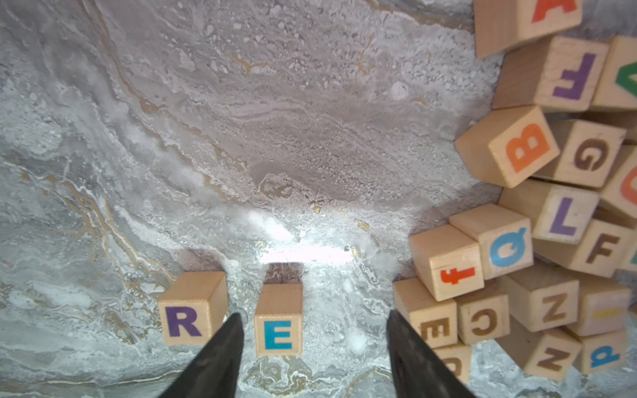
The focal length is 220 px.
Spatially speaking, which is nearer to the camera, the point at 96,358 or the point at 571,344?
the point at 571,344

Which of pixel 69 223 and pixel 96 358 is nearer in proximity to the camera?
pixel 69 223

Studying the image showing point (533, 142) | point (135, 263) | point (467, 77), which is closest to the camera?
point (533, 142)

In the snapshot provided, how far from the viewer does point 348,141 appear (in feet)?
0.462

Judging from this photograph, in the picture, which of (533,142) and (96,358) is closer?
(533,142)

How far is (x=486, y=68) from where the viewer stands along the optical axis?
134 mm

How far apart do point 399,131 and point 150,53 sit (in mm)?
151

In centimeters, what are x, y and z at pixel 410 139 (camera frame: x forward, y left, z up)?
(14.2, -6.0, 3.3)

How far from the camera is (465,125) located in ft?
0.463

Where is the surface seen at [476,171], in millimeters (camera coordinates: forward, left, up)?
(139, -100, 14)

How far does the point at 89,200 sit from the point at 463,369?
0.871ft

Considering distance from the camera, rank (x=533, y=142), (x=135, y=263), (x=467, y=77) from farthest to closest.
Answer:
(x=135, y=263), (x=467, y=77), (x=533, y=142)

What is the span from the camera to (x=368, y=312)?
6.72 inches

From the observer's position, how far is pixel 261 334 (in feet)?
0.449

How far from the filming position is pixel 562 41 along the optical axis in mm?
105

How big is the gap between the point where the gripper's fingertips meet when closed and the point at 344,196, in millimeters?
76

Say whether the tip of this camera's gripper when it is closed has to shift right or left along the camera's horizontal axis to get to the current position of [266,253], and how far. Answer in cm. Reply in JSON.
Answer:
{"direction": "left", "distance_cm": 3.5}

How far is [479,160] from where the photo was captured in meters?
0.129

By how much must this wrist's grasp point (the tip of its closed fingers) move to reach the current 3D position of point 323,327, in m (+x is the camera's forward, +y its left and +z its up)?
(0.077, -0.006, -0.045)

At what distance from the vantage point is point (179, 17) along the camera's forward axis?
12.2 cm

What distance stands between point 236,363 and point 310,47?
149mm

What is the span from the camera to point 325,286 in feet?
0.539

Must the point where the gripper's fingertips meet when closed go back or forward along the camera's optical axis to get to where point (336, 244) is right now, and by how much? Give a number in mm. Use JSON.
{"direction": "forward", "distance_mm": 62}

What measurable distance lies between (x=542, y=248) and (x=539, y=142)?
76 millimetres

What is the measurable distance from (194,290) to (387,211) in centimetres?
13.2

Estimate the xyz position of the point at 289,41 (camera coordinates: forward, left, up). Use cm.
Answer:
(12.7, 1.5, 8.2)

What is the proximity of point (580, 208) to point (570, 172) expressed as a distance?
21 mm
